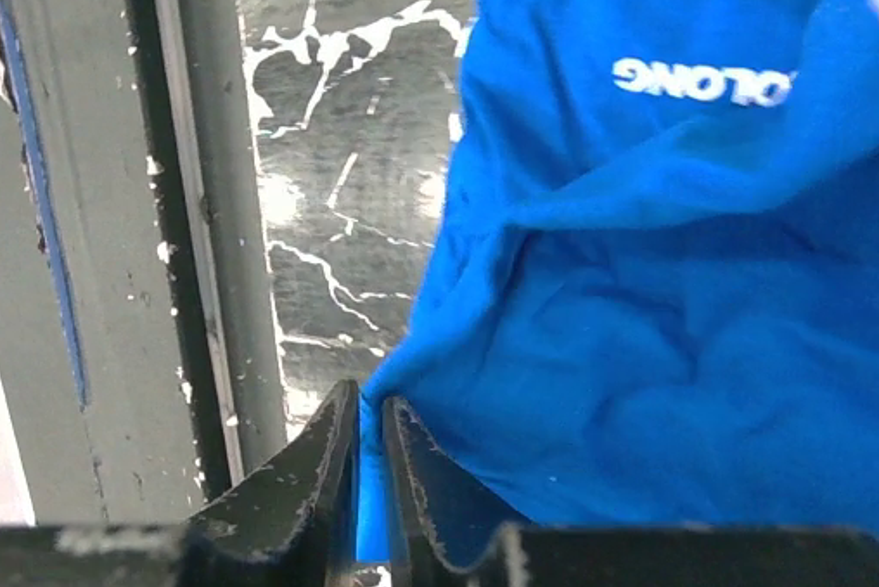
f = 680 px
| sideways alignment to the blue fabric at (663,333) | right: 60 mm |
| the blue fabric camera range | 136 mm |
